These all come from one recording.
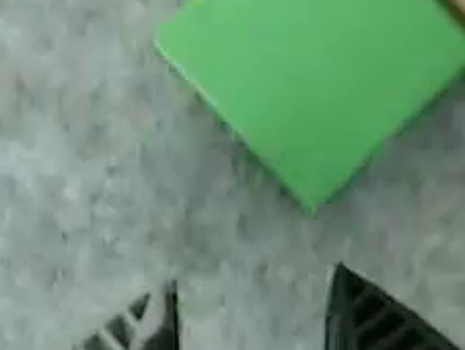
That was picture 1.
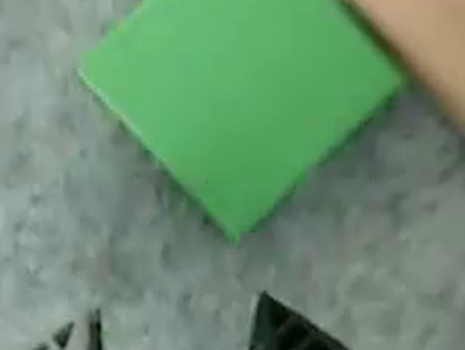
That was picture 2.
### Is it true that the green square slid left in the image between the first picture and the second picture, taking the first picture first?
yes

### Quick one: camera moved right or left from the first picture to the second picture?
right

